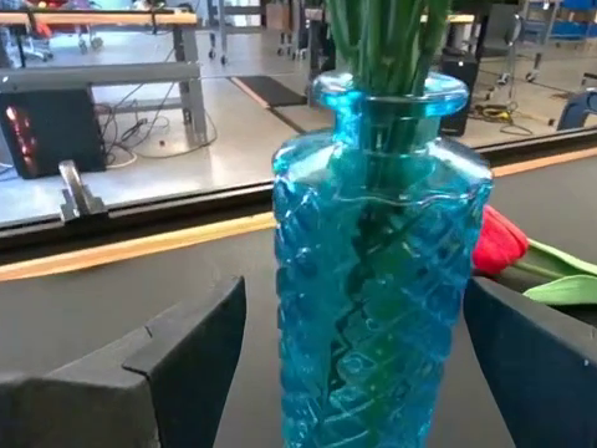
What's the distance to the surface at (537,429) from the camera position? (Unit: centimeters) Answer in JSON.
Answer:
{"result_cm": 7.4}
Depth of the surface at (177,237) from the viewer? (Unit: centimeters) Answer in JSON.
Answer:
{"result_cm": 28.6}
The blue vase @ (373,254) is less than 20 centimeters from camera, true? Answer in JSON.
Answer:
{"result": true}
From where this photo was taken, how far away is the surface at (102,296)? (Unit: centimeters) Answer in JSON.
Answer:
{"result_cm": 23.6}
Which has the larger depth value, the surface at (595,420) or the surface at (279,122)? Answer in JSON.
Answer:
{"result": "surface at (279,122)"}
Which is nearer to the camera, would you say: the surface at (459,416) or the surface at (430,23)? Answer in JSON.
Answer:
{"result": "surface at (430,23)"}
